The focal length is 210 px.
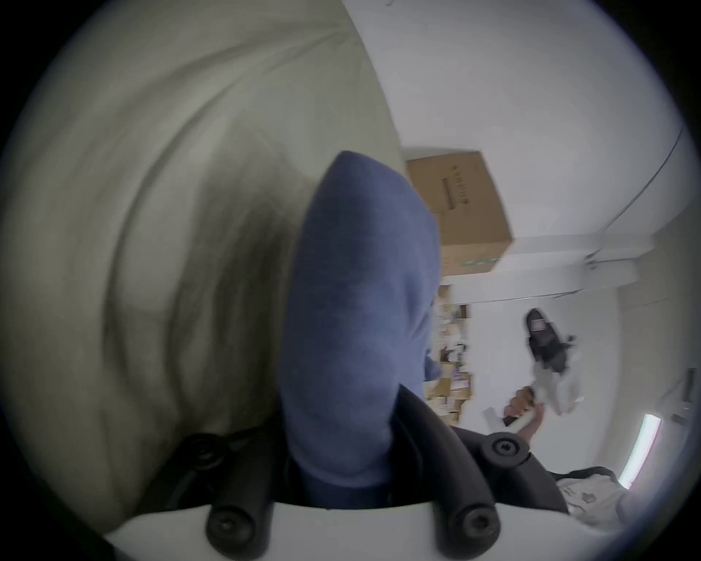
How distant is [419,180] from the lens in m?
1.058

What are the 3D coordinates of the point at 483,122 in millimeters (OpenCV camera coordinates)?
(695, -835, 725)

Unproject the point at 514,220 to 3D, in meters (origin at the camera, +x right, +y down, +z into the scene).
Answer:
(1.537, -0.578, 1.507)

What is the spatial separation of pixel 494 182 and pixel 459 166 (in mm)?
225

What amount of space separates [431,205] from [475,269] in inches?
21.39

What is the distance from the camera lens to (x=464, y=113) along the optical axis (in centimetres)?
70.5

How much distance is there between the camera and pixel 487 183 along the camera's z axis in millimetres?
899

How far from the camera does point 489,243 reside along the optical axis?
84.0 cm

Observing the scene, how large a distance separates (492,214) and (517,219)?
108.6 centimetres

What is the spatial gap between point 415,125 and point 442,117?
0.502 feet

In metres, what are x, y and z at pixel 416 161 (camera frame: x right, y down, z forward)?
(0.397, -0.730, 1.095)

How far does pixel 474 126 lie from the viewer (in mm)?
768

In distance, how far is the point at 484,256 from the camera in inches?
38.80

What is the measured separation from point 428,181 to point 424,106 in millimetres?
426

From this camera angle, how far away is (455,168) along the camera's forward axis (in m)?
0.989

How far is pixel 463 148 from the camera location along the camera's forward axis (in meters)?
0.948

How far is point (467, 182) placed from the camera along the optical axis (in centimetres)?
94.6
